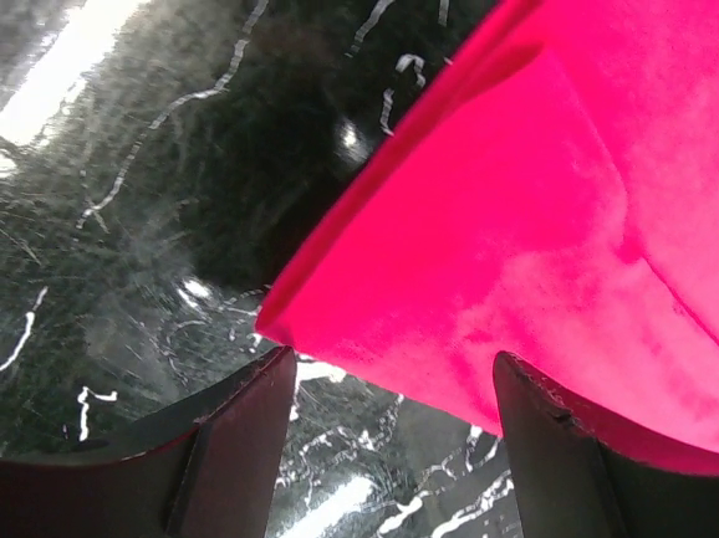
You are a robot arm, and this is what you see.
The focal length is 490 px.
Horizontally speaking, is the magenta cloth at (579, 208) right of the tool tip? Yes.
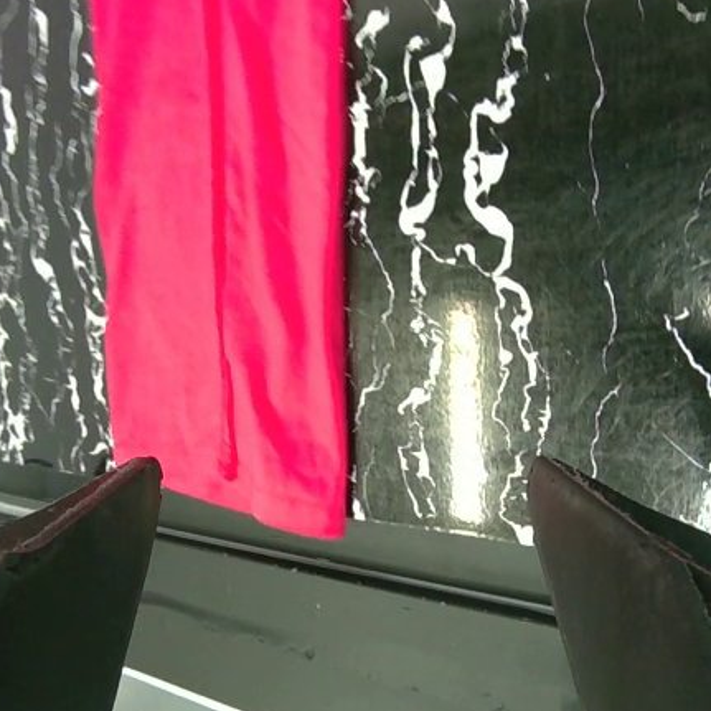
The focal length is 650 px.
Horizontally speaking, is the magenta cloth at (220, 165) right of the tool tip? No.
